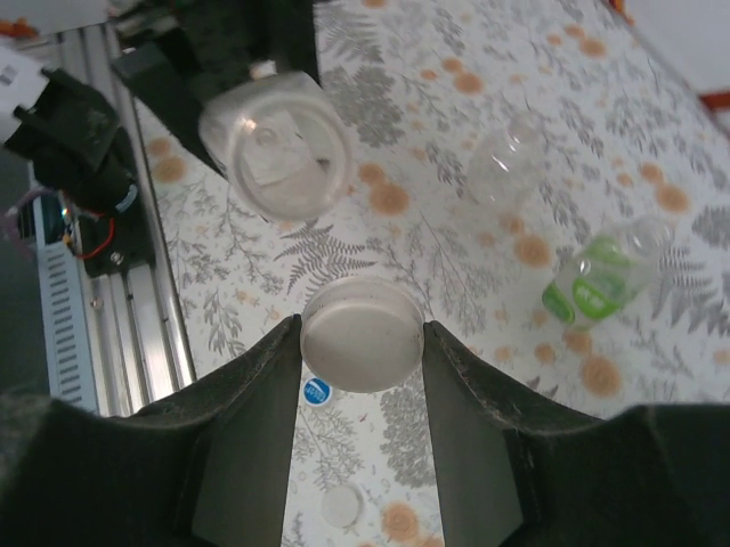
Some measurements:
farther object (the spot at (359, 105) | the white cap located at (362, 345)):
spot at (359, 105)
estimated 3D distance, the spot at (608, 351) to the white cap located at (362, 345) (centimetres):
40
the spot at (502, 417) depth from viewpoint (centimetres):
7
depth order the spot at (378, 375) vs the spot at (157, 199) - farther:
spot at (157, 199)
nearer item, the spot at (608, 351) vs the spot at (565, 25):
spot at (608, 351)
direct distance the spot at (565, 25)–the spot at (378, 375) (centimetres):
72
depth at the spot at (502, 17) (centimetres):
67
